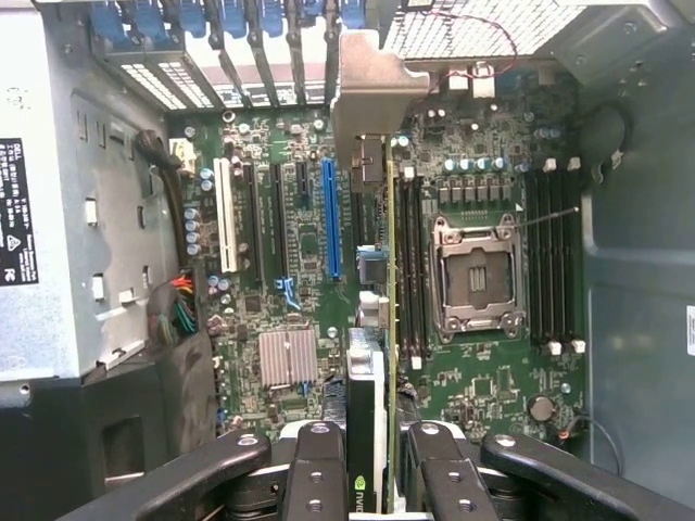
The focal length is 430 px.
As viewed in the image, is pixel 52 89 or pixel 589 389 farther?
pixel 589 389

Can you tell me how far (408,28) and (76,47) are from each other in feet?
0.59

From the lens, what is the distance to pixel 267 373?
1.107 feet

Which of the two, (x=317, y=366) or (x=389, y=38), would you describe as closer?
(x=389, y=38)

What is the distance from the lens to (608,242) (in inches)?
12.86

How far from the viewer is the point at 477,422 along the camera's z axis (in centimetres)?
35.9

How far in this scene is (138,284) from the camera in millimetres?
263

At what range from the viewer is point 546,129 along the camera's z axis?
34.2 cm

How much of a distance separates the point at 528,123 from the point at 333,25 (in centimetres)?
19.6

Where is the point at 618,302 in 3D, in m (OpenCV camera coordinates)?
(0.203, 0.028, 0.317)

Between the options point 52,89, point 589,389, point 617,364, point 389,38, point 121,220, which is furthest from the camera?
point 589,389

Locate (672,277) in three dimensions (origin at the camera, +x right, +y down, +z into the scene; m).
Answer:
(0.206, 0.007, 0.267)

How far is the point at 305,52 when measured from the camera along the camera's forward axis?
0.787ft

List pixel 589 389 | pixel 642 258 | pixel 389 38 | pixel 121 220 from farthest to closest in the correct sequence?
1. pixel 589 389
2. pixel 642 258
3. pixel 389 38
4. pixel 121 220

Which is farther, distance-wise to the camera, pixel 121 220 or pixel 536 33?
pixel 536 33

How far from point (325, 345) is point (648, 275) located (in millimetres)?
237

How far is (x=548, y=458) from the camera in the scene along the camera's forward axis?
0.299 ft

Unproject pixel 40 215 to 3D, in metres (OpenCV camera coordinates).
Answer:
(-0.137, -0.022, 0.189)

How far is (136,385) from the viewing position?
0.21 metres

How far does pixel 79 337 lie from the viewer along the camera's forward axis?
0.642 ft

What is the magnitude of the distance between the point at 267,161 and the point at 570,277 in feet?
0.87

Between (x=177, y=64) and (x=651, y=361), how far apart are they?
356mm

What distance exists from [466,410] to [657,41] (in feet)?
0.93
